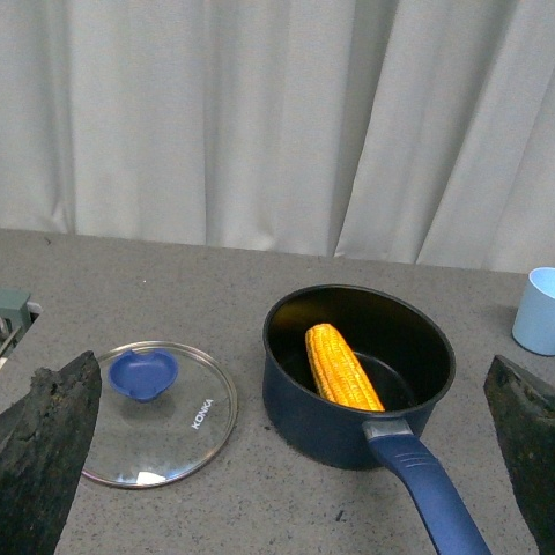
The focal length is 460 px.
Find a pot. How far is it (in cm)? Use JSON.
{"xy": [402, 352], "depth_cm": 48.2}
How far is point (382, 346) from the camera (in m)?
0.50
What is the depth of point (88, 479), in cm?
38.1
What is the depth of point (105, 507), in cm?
36.3
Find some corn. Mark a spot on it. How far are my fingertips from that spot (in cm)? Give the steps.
Where the fingertips would meet: at (293, 368), depth ≈ 10.2 cm
Corn: at (343, 384), depth ≈ 39.7 cm
Ahead = object depth − fingertip depth = 39.7 − 10.2 = 29.5 cm
Right of the fingertips ≈ 7.3 cm
Down from the fingertips ≈ 6.8 cm
Total distance = √(ahead² + right² + down²) = √(29.5² + 7.3² + 6.8²) = 31.1 cm
